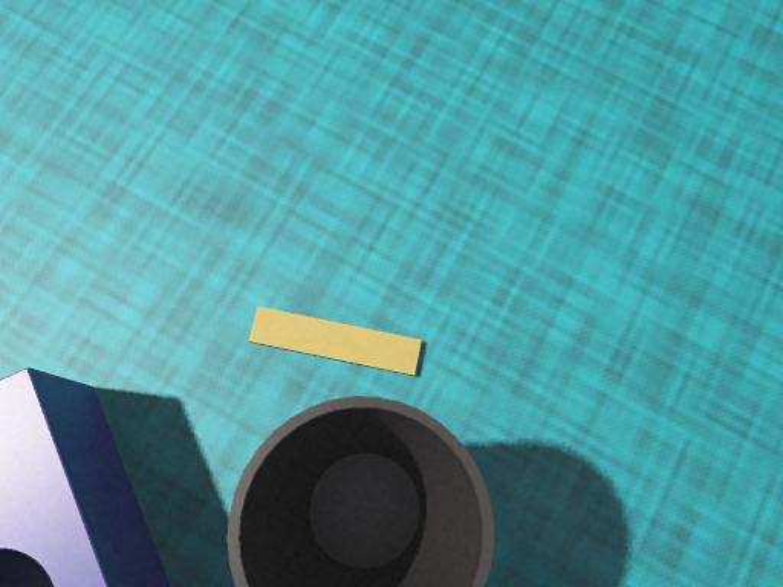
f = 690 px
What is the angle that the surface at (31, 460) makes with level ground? 0 degrees.
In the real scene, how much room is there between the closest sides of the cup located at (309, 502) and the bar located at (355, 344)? 3.1 centimetres.
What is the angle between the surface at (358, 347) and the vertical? 90 degrees.
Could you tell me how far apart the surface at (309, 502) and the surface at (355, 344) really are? 6.5 centimetres.
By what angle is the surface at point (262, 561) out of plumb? 7 degrees.
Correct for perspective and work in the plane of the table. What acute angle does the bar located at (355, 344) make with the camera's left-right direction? 11 degrees.
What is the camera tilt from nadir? 14 degrees.
